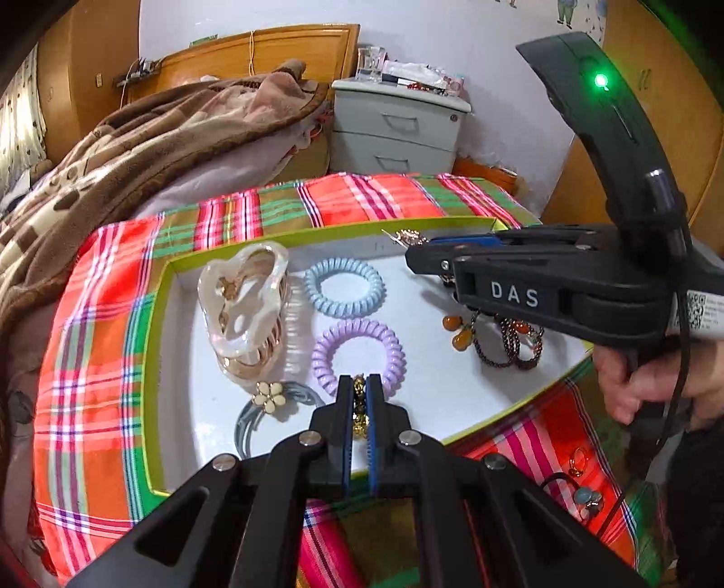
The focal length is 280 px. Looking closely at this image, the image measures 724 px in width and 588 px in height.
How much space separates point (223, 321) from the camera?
0.456ft

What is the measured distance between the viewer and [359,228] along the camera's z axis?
19.9 cm

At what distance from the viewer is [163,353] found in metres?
0.13

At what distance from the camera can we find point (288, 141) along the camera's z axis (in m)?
0.56

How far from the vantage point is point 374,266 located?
0.21 meters

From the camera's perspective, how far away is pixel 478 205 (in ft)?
1.00

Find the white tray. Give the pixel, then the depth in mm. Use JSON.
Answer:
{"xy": [164, 344], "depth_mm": 136}

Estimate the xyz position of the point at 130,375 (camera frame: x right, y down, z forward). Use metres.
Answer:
(-0.152, 0.043, 0.135)

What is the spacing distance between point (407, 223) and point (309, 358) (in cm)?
12.7

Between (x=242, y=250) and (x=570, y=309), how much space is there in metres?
0.18

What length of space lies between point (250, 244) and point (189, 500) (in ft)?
0.53

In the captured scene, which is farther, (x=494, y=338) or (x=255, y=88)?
(x=255, y=88)

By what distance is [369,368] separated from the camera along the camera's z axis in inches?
6.29

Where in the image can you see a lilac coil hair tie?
(359, 351)

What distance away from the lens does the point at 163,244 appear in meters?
0.21

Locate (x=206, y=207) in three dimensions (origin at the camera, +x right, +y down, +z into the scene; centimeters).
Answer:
(-16.2, -11.1, 25.2)

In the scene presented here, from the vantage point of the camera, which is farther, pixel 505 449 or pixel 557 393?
pixel 557 393

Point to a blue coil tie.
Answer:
[344,286]

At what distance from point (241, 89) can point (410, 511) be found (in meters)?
1.10

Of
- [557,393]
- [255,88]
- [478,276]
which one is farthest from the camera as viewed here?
[255,88]

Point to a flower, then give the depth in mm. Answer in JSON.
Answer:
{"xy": [270, 398], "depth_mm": 129}
